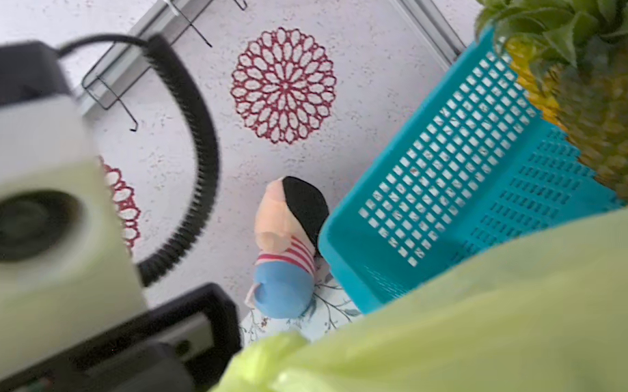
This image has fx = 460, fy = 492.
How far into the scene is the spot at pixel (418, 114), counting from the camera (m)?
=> around 0.465 meters
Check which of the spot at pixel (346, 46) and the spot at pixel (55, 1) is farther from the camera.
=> the spot at pixel (346, 46)
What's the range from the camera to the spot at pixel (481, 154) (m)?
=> around 0.482 meters
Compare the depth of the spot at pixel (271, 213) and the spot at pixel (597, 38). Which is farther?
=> the spot at pixel (271, 213)
